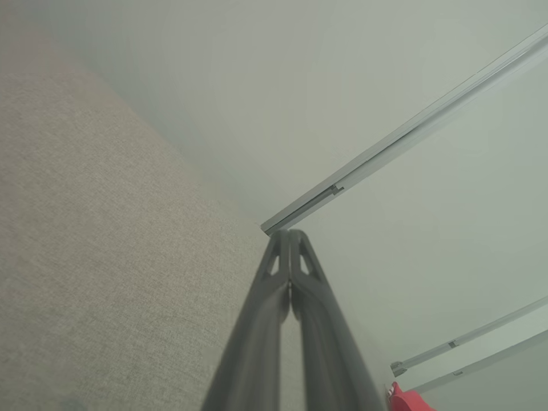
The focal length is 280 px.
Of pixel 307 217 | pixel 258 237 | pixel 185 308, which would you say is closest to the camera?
pixel 185 308

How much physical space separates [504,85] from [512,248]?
0.575 metres

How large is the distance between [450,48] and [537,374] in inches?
46.19

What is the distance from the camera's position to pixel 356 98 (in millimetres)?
676

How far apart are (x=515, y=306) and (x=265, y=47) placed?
1.339m

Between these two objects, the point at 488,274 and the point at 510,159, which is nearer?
the point at 510,159

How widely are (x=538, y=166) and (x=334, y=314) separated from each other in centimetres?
103.7

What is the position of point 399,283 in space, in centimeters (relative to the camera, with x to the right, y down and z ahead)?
(45.9, 28.7, 97.3)

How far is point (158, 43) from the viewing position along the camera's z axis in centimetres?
60.6

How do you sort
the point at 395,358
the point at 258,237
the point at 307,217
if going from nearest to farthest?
1. the point at 258,237
2. the point at 307,217
3. the point at 395,358

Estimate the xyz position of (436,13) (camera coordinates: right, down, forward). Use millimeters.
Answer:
(358, -425, 590)

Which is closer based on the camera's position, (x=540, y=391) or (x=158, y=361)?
(x=158, y=361)

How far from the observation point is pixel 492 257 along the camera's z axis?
912mm

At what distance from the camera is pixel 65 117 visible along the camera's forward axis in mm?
276

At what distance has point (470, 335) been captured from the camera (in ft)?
3.543

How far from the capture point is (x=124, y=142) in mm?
330

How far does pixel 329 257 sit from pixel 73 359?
81.6 cm

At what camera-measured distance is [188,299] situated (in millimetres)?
254

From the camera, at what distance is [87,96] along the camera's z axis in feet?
1.078

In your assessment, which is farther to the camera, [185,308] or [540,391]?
[540,391]

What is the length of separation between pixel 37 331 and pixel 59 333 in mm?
11

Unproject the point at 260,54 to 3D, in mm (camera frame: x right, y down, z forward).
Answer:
(-28, -333, 625)

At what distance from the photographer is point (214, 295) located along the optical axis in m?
0.285
